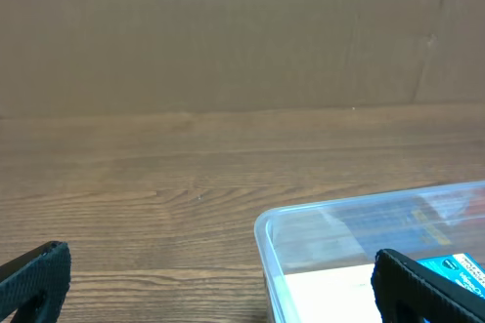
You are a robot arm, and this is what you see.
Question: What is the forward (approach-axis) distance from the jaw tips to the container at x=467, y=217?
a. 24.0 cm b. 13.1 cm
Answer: b.

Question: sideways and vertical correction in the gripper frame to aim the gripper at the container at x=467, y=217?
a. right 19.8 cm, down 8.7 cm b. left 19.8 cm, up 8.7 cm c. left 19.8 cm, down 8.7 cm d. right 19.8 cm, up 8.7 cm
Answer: a.

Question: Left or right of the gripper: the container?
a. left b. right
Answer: b.

